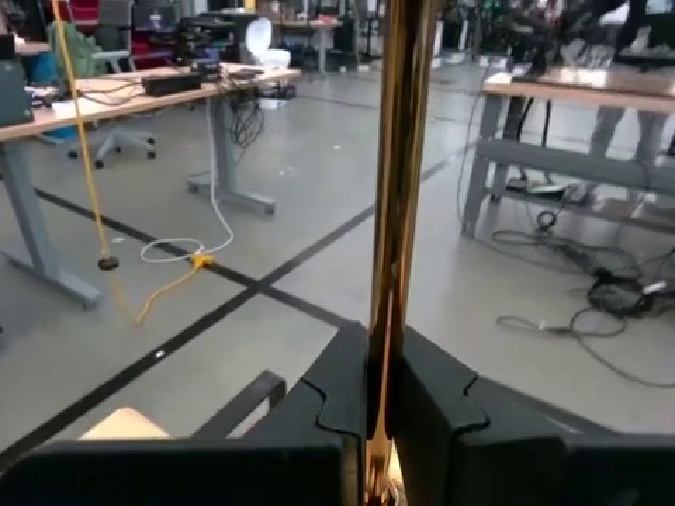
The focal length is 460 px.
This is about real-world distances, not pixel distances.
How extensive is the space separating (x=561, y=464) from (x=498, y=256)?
8.122ft

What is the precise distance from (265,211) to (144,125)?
2247 mm

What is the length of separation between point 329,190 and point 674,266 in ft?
6.37

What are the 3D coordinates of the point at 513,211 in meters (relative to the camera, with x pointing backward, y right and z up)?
(-2.863, 1.096, 0.258)

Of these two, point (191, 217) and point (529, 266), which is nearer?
point (529, 266)

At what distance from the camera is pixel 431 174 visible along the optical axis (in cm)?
337.7

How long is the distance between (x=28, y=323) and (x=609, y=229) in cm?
290.7

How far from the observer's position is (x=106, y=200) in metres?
2.80

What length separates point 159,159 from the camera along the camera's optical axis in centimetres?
348.0

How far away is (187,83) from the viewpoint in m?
2.18

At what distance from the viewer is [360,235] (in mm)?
2530

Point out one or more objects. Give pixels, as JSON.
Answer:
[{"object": "gold candle stick holder", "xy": [400, 169]}]

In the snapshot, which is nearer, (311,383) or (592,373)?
(311,383)

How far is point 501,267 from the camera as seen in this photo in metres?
2.28

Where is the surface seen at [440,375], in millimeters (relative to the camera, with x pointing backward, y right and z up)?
(-75, 17, -20)

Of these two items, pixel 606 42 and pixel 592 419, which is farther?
pixel 606 42

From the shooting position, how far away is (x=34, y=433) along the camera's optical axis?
1.32m

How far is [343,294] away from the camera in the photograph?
6.673ft
